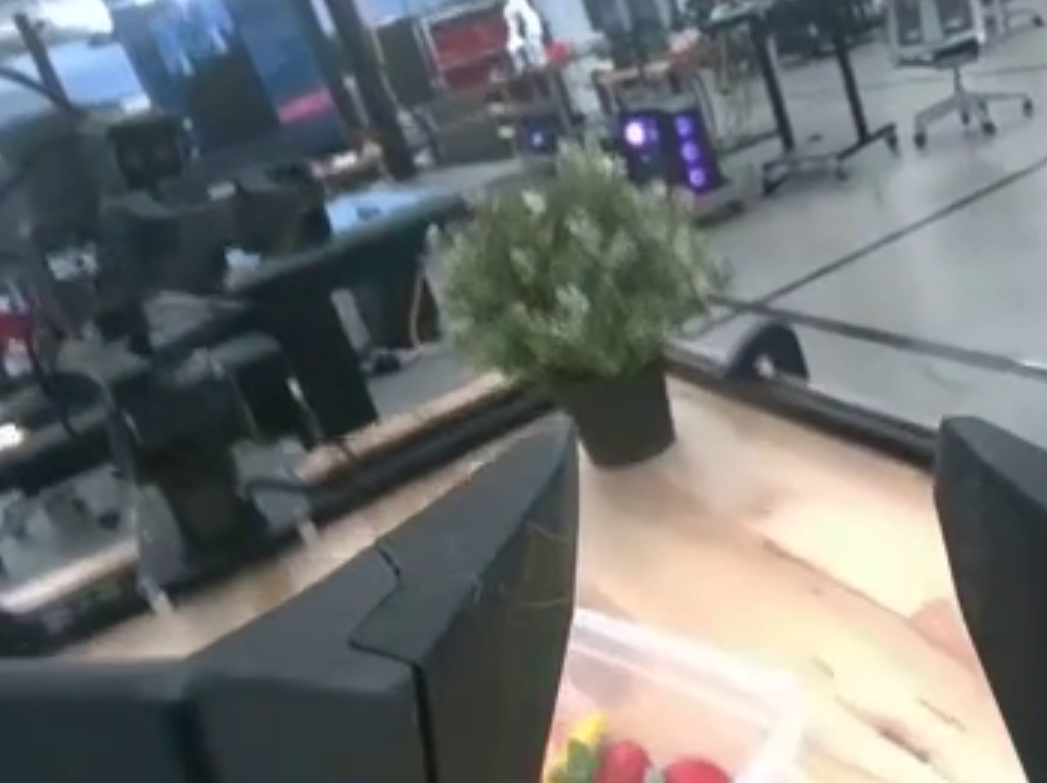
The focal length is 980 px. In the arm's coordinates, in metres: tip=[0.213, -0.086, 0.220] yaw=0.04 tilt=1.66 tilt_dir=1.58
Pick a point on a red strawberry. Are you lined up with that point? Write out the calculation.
Red strawberry: pixel (694, 775)
Going straight down, the gripper lands: below the image
Gap right in the image ≈ -0.053 m
Gap up in the image ≈ 0.195 m
Image right, in the arm's axes = (cos(yaw), sin(yaw)) = (cos(0.04), sin(0.04)) = (0.999, 0.040)
Image up, in the arm's axes = (-sin(yaw), cos(yaw)) = (-0.040, 0.999)
Move = gap right * image right + gap up * image up = -0.053 * (0.999, 0.040) + 0.195 * (-0.040, 0.999) = (-0.061, 0.193) m
New position = tip + move = (0.213, -0.086) + (-0.061, 0.193) = (0.152, 0.107) m
Length of the move = sqrt((-0.061)^2 + 0.193^2) = 0.202 m
Lined up (within 0.02 m)? 0.202 >= 0.02, so no
